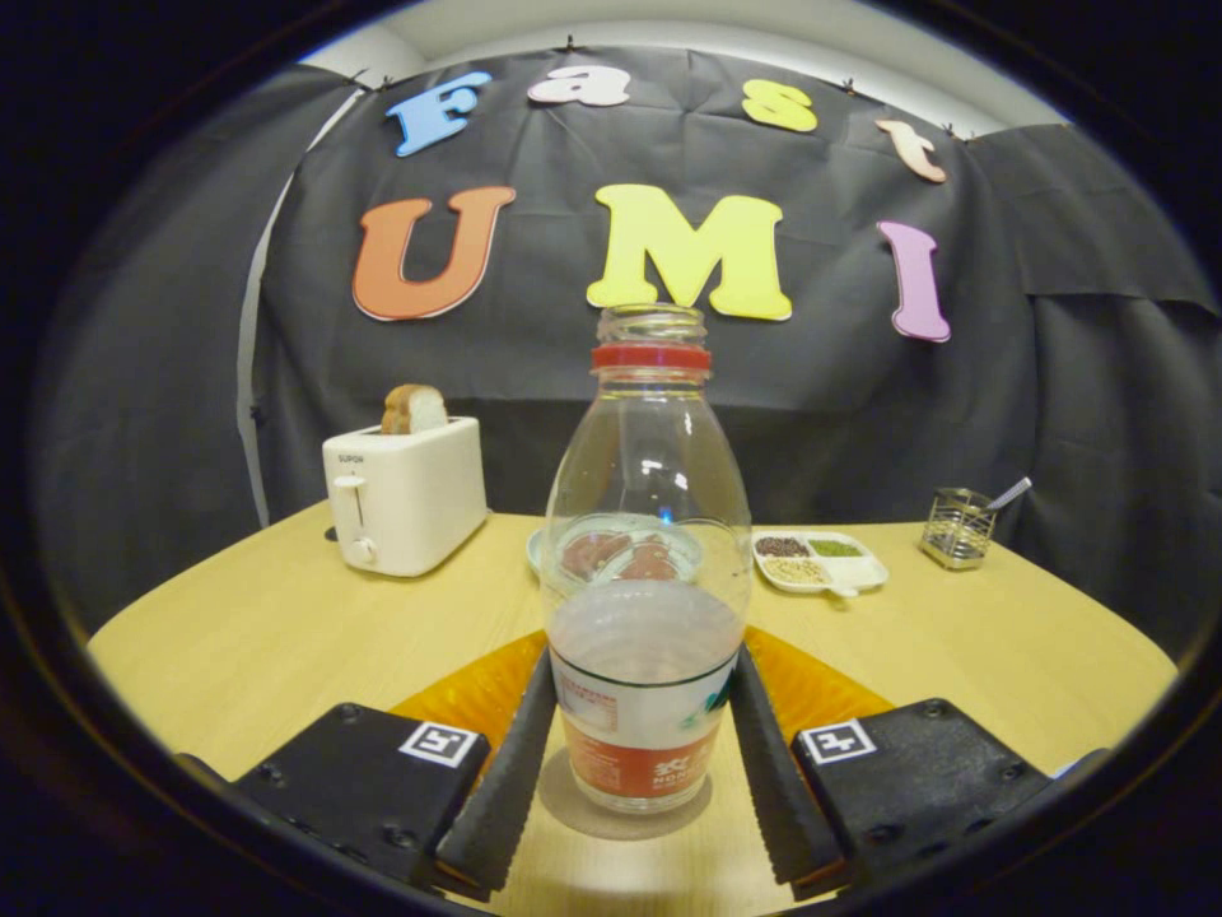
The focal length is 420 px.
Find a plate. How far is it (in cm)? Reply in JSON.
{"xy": [811, 562], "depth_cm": 47.2}
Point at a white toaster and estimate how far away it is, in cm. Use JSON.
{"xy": [404, 475], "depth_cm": 35.7}
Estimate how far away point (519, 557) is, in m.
0.47
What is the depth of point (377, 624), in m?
0.31
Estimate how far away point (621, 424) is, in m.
0.10
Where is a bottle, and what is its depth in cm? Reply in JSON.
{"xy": [647, 533], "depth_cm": 9.8}
